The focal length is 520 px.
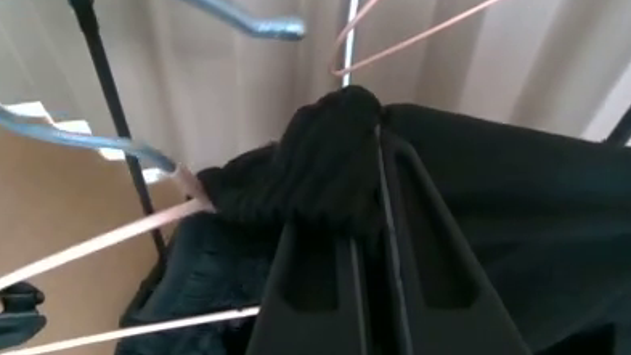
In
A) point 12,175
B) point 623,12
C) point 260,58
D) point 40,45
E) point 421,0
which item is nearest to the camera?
point 623,12

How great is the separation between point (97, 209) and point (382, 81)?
99.5cm

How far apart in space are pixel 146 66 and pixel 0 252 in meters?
0.684

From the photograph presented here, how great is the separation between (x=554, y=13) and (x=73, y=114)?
129.7cm

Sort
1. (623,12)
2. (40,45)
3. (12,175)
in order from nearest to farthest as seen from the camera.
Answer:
(623,12) → (40,45) → (12,175)

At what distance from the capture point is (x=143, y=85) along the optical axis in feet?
3.987

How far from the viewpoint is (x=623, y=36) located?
0.641m

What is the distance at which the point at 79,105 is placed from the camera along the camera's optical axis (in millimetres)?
1432

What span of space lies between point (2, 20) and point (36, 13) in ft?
0.460

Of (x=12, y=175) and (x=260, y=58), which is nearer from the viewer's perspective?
(x=260, y=58)

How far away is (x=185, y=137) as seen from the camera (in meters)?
1.307

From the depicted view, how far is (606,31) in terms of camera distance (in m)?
0.658

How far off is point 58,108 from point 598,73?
1382 mm

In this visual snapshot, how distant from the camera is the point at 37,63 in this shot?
1.346 m

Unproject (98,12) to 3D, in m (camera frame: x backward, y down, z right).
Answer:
(-1.072, -0.346, -0.453)

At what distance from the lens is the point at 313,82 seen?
3.173 ft

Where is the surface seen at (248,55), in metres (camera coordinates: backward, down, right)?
(-0.957, -0.227, -0.124)

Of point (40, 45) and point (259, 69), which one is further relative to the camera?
point (40, 45)

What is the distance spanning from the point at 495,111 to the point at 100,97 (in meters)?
0.994

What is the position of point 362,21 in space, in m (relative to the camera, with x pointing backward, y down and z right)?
(-0.776, -0.236, 0.071)

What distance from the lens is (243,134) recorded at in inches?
44.13

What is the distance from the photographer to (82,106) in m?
1.423

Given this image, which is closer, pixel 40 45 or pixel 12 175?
pixel 40 45
